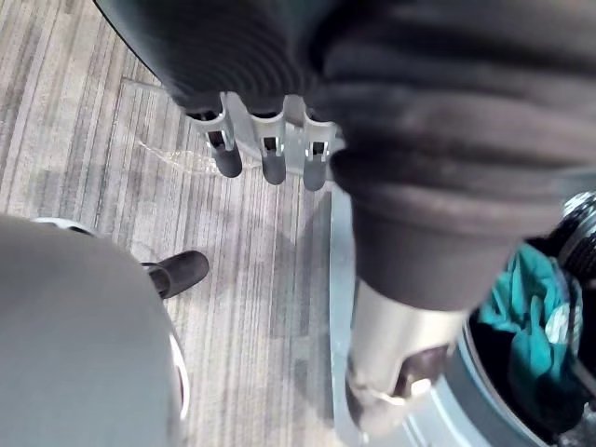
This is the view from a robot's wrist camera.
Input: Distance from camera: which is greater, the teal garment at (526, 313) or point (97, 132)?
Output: point (97, 132)
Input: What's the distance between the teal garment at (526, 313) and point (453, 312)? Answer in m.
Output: about 0.339 meters
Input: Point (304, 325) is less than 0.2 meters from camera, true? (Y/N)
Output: N
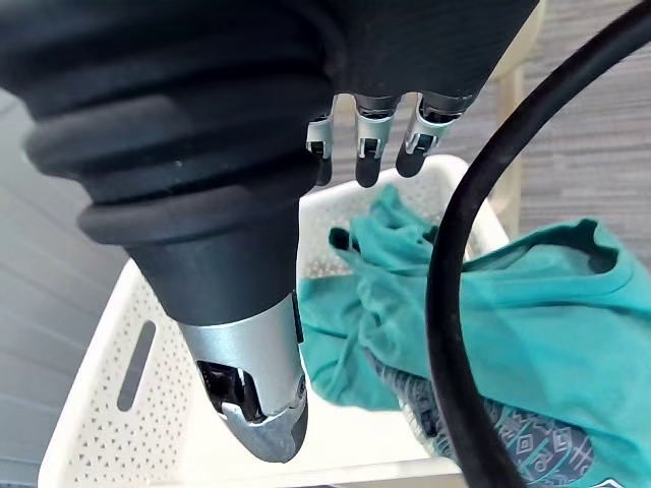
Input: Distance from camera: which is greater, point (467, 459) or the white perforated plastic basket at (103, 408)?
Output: the white perforated plastic basket at (103, 408)
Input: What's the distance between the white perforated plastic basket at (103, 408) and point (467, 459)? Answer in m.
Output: about 0.360 meters
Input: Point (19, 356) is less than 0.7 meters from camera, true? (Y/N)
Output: Y
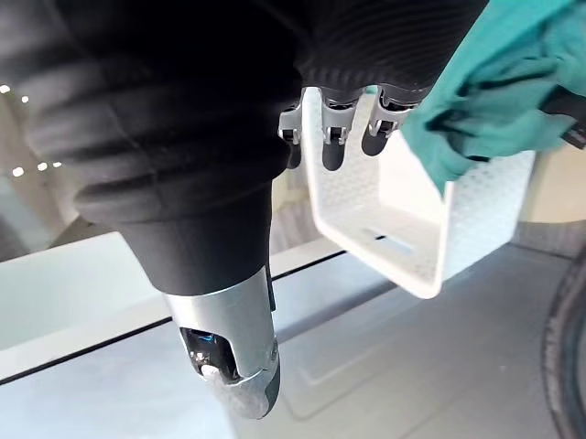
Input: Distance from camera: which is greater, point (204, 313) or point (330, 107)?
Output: point (330, 107)
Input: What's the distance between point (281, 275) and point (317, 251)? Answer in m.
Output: about 0.109 meters
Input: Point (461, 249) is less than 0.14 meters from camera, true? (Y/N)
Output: N
